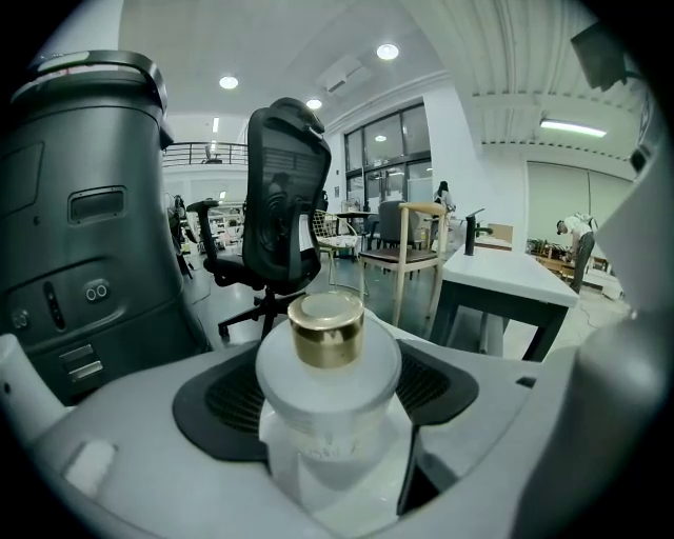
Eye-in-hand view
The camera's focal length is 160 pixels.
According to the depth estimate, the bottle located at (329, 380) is 5.1 centimetres from the camera.
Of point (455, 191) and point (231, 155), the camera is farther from point (231, 155).
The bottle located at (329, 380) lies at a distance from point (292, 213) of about 64.3 centimetres.
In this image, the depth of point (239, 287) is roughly 155.8 centimetres.
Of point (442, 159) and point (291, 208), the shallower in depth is point (291, 208).
